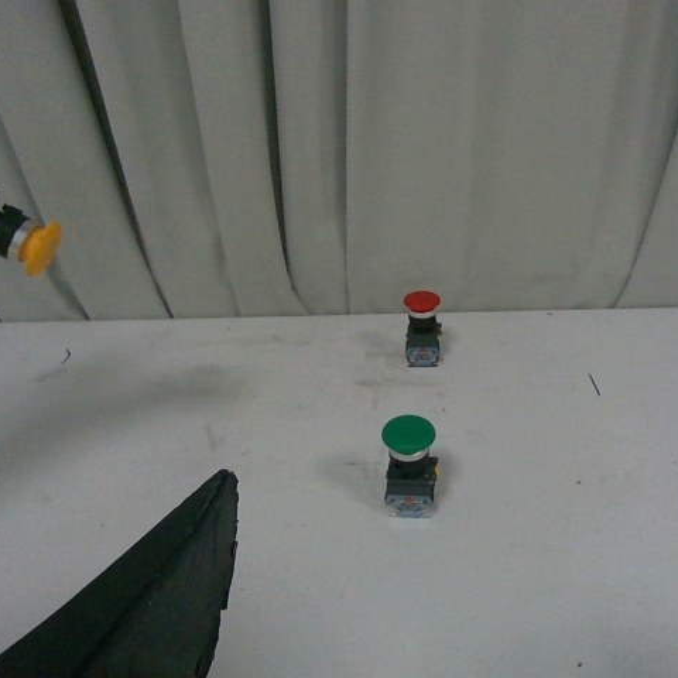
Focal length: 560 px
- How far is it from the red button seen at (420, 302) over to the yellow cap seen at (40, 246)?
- 33.5 centimeters
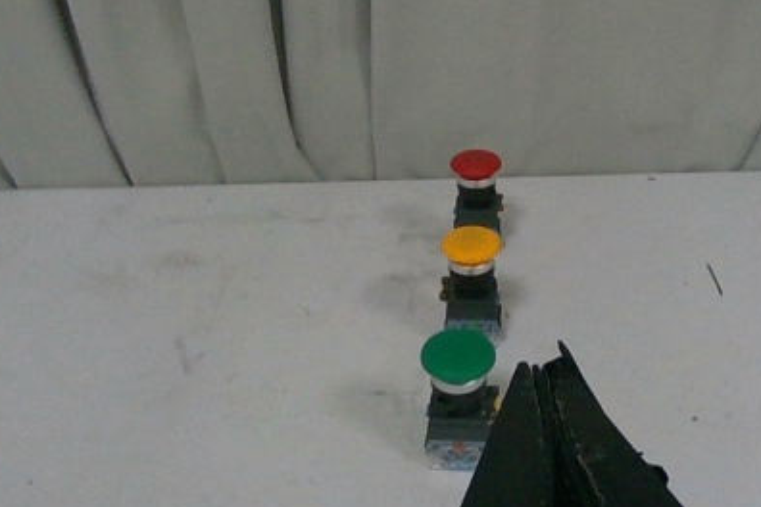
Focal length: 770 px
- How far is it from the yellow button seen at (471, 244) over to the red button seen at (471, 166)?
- 10.6 centimeters
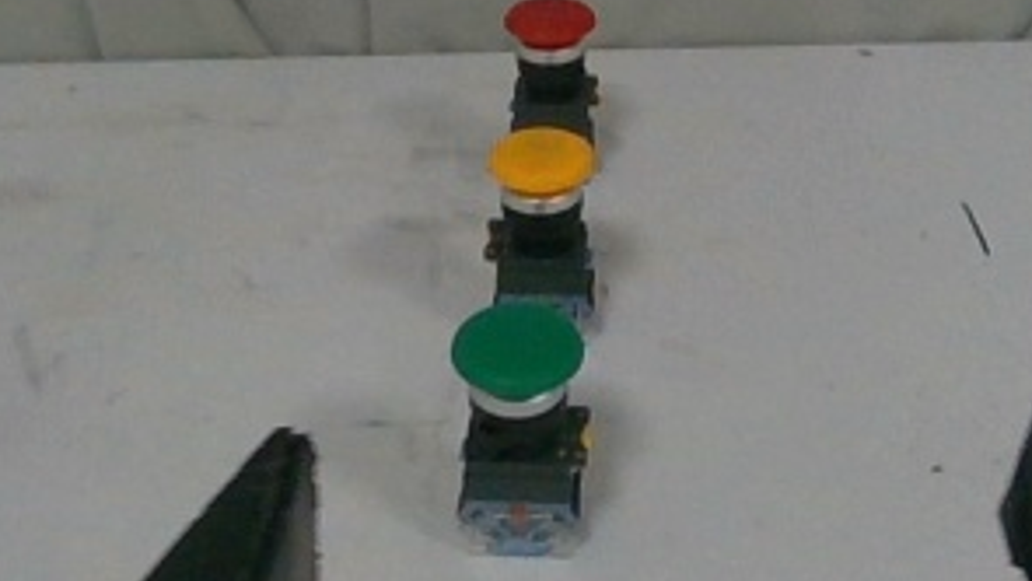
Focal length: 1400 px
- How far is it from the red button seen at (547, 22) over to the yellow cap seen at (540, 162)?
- 11.2 centimeters
